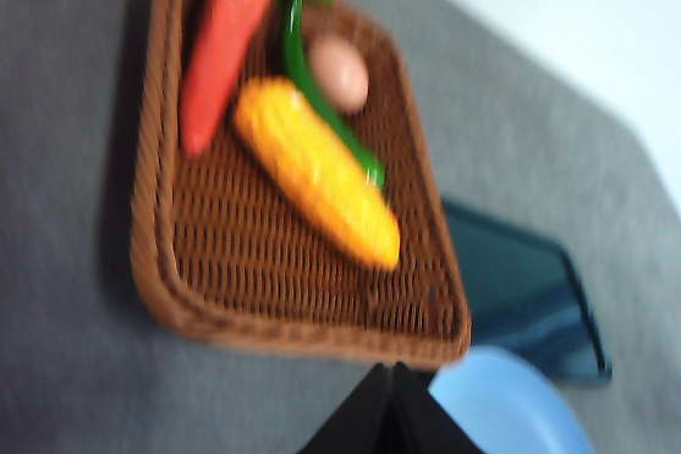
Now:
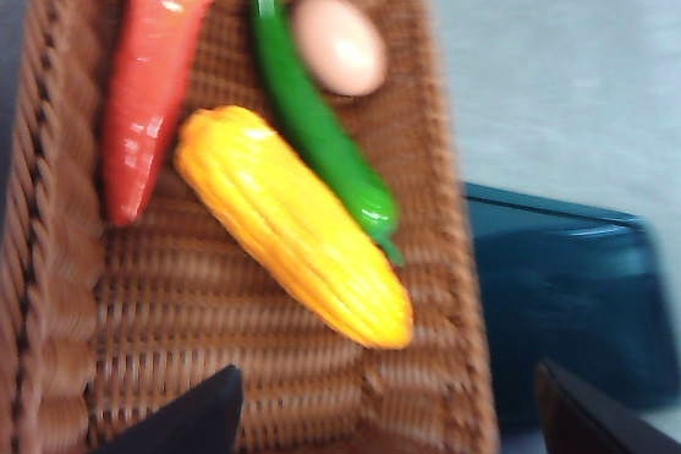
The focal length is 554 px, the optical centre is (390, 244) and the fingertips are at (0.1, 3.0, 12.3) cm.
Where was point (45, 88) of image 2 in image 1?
[166, 58]
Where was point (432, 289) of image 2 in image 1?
[414, 227]
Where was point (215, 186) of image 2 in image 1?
[264, 130]
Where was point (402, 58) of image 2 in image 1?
[385, 85]
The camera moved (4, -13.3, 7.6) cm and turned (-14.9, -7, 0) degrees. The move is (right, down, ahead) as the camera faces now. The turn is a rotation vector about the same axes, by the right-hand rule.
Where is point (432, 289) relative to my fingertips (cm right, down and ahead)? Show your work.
In image 1: (414, 227)
Lens distortion: small
With the camera's turn undone = (414, 227) rotated by (14.9, 7, 0) degrees = (485, 77)
Parallax in y = 77 - 289 = -212 px
Pixels from centre = 77 - 244 = -167 px
Depth = (focal length * move down - pixels from centre * move ahead) / parallax = (554 * (-13.3) - (-167) * 7.6) / (-212) = (-7368.2 - (-1269.2)) / (-212) = -6099 / (-212) = 28.8 cm
Right of the camera = (x - centre x) * depth / focal length = (432 - 390) * 28.8 / 554 = 2.2 cm
Down from the camera = (y - centre y) * depth / focal length = (289 - 244) * 28.8 / 554 = 2.3 cm
Offset = (right, down, depth) - fingertips = (2.2, 2.3, 28.8) - (0.1, 3.0, 12.3) = (2.1, -0.7, 16.5) cm
Between the fingers? no
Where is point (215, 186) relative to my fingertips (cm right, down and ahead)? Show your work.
In image 1: (264, 130)
Lens distortion: small
With the camera's turn undone = (264, 130) rotated by (14.9, 7, 0) degrees = (326, -28)
Parallax in y = -28 - 186 = -214 px
Pixels from centre = -28 - 244 = -272 px
Depth = (focal length * move down - pixels from centre * move ahead) / parallax = (554 * (-13.3) - (-272) * 7.6) / (-214) = (-7368.2 - (-2067.2)) / (-214) = -5301 / (-214) = 24.8 cm
Right of the camera = (x - centre x) * depth / focal length = (215 - 390) * 24.8 / 554 = -7.8 cm
Down from the camera = (y - centre y) * depth / focal length = (186 - 244) * 24.8 / 554 = -2.6 cm
Offset = (right, down, depth) - fingertips = (-7.8, -2.6, 24.8) - (0.1, 3.0, 12.3) = (-7.9, -5.6, 12.5) cm
Between the fingers? no
